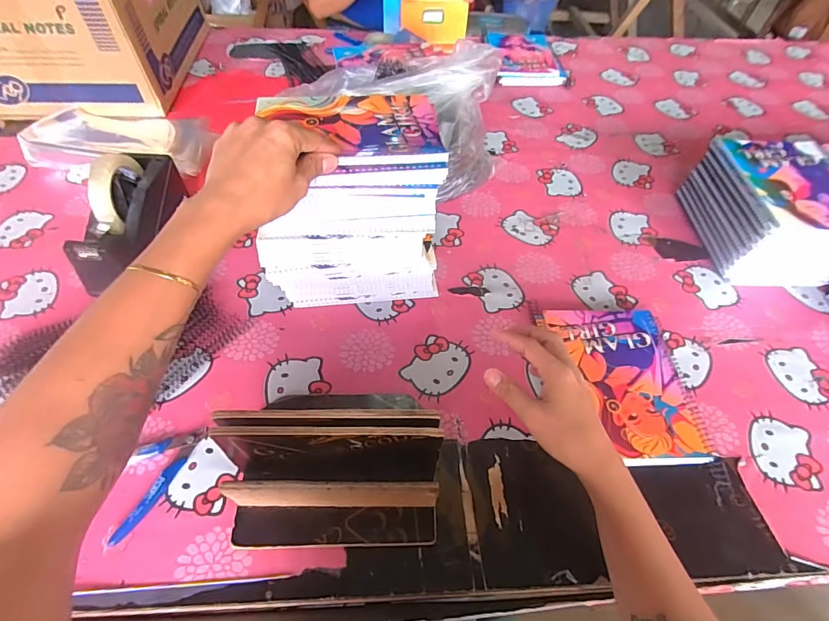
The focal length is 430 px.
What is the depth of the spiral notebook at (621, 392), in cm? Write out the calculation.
Endpoints: (543, 312), (710, 459)
True span ≈ 26.8 cm
Span in the image = √((710 - 543)² + (459 - 312)²) = 222 px
Depth = focal length × true span / span in the image = 430 × 26.8 / 222 = 51.9 cm
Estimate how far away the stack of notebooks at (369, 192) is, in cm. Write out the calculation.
Endpoints: (348, 95), (348, 304)
True span ≈ 26.6 cm
Span in the image = 304 - 95 = 209 px
Depth = focal length × true span / span in the image = 430 × 26.6 / 209 = 54.7 cm
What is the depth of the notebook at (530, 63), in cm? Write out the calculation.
Endpoints: (485, 35), (565, 83)
True span ≈ 22.0 cm
Span in the image = √((565 - 485)² + (83 - 35)²) = 93 px
Depth = focal length × true span / span in the image = 430 × 22.0 / 93 = 101.7 cm
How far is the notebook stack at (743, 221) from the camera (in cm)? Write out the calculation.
Endpoints: (676, 196), (828, 196)
True span ≈ 22.7 cm
Span in the image = 828 - 676 = 152 px
Depth = focal length × true span / span in the image = 430 × 22.7 / 152 = 64.2 cm
